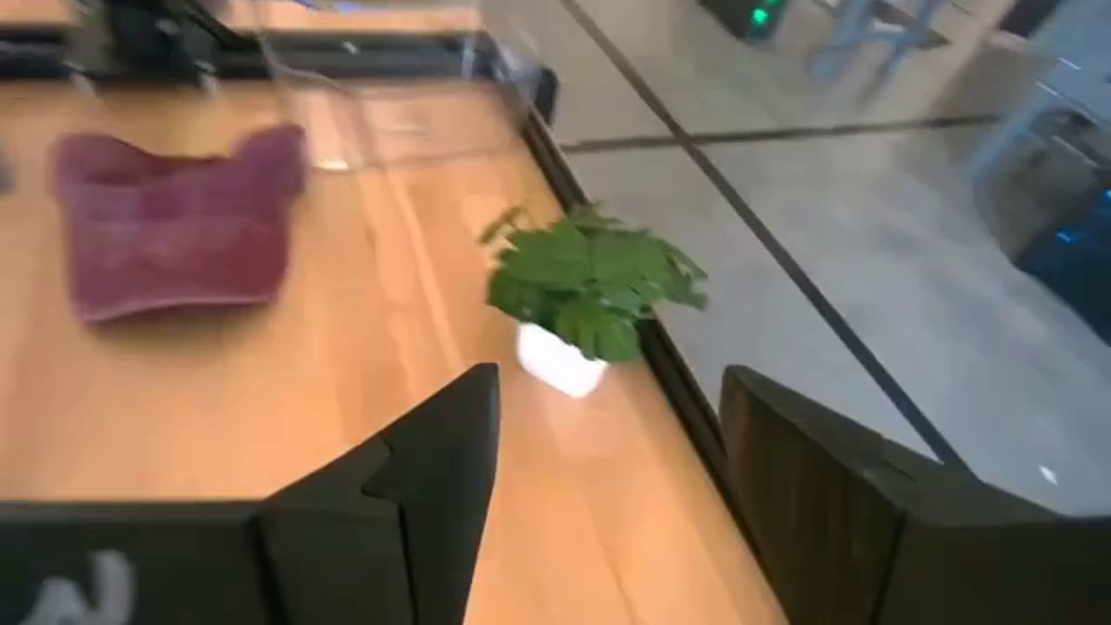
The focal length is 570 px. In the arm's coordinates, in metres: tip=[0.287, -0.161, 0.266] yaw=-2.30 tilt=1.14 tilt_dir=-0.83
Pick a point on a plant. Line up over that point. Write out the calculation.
Plant: pixel (587, 299)
Going straight down, the gripper lands: below the picture
Offset right in the picture ≈ 0.041 m
Offset up in the picture ≈ 0.183 m
Picture right, in the arm's axes = (cos(yaw), sin(yaw)) = (cos(-2.30), sin(-2.30)) = (-0.666, -0.746)
Picture up, in the arm's axes = (-sin(yaw), cos(yaw)) = (0.746, -0.666)
Move = offset right * picture right + offset up * picture up = 0.041 * (-0.666, -0.746) + 0.183 * (0.746, -0.666) = (0.109, -0.152) m
Goal = tip + move = (0.287, -0.161) + (0.109, -0.152) = (0.396, -0.313) m
Length of the move = sqrt(0.109^2 + (-0.152)^2) = 0.187 m
Lined up before the move (within 0.02 m)? 0.187 >= 0.02, so no
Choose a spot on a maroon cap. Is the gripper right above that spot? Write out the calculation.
Maroon cap: pixel (174, 221)
Going straight down, the gripper lands: below the picture
Offset right in the picture ≈ -0.250 m
Offset up in the picture ≈ 0.270 m
Picture right, in the arm's axes = (cos(yaw), sin(yaw)) = (cos(-2.30), sin(-2.30)) = (-0.666, -0.746)
Picture up, in the arm's axes = (-sin(yaw), cos(yaw)) = (0.746, -0.666)
Move = offset right * picture right + offset up * picture up = -0.250 * (-0.666, -0.746) + 0.270 * (0.746, -0.666) = (0.368, 0.007) m
Goal = tip + move = (0.287, -0.161) + (0.368, 0.007) = (0.655, -0.154) m
Length of the move = sqrt(0.368^2 + 0.007^2) = 0.368 m
Lined up (within 0.02 m)? 0.368 >= 0.02, so no
